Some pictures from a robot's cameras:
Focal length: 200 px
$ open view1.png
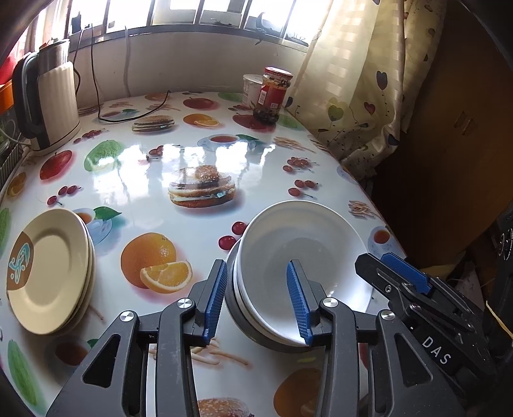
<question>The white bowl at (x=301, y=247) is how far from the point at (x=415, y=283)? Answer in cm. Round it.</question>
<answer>About 11 cm</answer>
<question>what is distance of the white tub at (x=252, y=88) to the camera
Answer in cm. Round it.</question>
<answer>About 43 cm</answer>
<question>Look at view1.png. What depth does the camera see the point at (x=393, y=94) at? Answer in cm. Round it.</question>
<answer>About 39 cm</answer>
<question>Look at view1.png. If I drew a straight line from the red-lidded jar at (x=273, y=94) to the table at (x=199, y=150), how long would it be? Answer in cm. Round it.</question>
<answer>About 22 cm</answer>
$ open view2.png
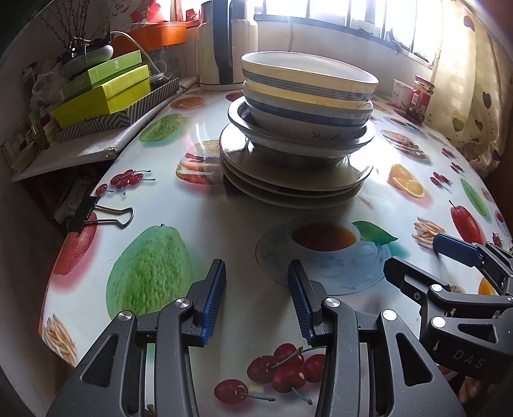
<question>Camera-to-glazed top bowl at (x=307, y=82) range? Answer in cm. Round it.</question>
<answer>About 9 cm</answer>
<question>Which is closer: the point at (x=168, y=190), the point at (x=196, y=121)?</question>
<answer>The point at (x=168, y=190)</answer>
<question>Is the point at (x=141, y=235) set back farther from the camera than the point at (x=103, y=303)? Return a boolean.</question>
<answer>True</answer>
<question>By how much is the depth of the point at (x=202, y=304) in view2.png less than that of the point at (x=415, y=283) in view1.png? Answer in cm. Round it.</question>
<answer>4 cm</answer>
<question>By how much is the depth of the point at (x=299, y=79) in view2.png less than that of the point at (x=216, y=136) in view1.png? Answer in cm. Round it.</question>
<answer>26 cm</answer>
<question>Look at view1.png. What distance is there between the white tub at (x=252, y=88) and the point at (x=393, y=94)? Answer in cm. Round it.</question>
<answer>About 42 cm</answer>
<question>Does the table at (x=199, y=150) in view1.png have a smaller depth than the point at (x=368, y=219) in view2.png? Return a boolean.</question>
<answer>False</answer>
